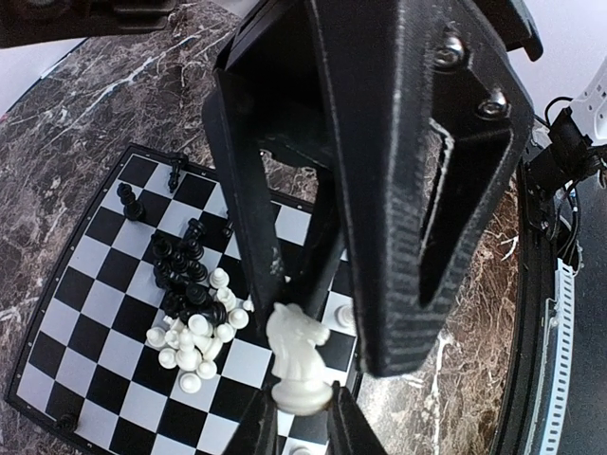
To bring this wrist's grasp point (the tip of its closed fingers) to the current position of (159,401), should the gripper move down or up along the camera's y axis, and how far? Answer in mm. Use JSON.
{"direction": "down", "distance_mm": 77}

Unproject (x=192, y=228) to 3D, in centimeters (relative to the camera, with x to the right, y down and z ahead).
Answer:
(-8.4, 0.0, 25.8)

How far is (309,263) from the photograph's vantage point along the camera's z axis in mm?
104

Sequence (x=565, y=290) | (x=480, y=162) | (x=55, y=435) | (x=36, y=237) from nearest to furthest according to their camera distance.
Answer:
(x=480, y=162)
(x=55, y=435)
(x=36, y=237)
(x=565, y=290)

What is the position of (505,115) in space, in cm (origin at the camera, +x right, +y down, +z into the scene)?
(5.0, -2.7, 6.2)

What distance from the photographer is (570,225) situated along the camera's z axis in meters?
0.397

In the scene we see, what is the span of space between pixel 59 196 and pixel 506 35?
37.0cm

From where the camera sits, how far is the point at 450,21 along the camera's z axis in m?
0.045

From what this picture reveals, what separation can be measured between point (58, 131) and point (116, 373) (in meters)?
0.290

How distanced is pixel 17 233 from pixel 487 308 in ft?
1.669

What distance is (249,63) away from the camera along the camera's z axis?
0.086 metres

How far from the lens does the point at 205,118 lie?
0.330 feet

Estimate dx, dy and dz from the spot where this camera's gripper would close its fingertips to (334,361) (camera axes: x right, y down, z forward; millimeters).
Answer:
(29, 53, 155)

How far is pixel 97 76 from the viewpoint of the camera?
0.354 meters

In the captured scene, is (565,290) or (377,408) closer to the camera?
(377,408)

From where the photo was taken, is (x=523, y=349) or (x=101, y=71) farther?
(x=101, y=71)

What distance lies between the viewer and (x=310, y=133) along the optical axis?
10.7 cm

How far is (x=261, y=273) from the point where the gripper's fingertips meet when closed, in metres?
0.043

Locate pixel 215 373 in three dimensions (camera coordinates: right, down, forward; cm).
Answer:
(-6.0, 10.9, 22.4)

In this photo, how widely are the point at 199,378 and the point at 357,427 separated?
0.192 meters

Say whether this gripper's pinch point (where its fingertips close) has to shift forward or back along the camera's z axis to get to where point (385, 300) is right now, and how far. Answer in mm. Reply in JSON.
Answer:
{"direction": "back", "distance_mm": 41}

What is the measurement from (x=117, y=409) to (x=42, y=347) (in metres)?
0.085

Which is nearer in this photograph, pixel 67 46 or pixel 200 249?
pixel 200 249

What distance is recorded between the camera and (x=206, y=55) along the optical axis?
1.312ft

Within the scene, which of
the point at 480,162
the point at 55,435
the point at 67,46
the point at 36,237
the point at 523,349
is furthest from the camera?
the point at 67,46

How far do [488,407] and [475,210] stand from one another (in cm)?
31.8

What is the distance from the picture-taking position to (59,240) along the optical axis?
0.259 m
